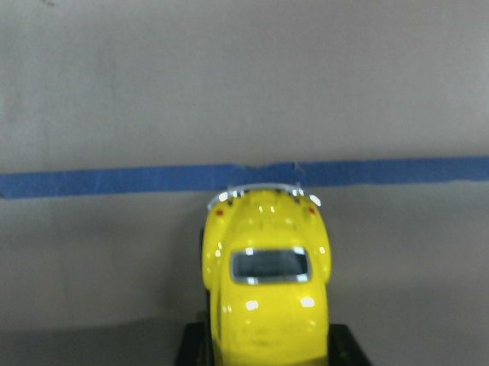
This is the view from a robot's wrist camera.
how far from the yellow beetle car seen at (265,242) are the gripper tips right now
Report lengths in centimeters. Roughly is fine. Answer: roughly 5 cm
